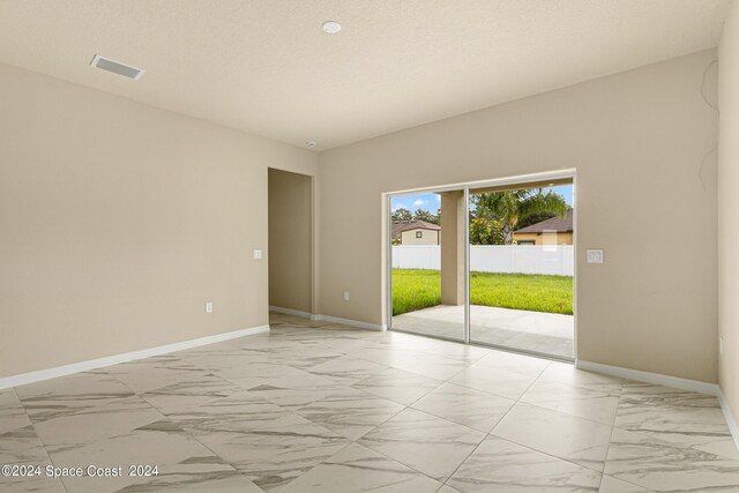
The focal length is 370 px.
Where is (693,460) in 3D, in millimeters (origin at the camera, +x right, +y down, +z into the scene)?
(1901, 1254, 2154)

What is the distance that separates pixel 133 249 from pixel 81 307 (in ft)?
2.47

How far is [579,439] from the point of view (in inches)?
94.0

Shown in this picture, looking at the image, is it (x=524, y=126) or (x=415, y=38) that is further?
(x=524, y=126)

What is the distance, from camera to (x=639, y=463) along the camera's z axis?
212cm

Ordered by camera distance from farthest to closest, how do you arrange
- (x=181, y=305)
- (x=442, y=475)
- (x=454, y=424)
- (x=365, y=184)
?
1. (x=365, y=184)
2. (x=181, y=305)
3. (x=454, y=424)
4. (x=442, y=475)

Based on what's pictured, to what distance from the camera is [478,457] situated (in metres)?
2.18

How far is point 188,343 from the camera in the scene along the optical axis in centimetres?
461

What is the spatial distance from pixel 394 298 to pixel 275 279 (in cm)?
265

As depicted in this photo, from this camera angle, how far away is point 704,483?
194cm

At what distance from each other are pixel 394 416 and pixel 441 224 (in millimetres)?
2903

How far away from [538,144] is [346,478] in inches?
145

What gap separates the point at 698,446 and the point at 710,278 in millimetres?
1469

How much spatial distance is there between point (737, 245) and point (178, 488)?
358 cm

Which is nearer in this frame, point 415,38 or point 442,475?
point 442,475

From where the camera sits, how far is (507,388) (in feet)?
10.7

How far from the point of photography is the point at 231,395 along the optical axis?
313cm

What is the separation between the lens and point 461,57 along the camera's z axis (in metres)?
3.19

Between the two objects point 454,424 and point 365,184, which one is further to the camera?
point 365,184

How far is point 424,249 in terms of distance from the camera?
17.2ft

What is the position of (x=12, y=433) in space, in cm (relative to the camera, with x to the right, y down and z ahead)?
(-241, 126, 247)

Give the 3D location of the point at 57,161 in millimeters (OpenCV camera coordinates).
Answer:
(-3055, -836, 3590)

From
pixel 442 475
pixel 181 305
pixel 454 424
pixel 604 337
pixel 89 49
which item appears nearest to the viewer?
pixel 442 475
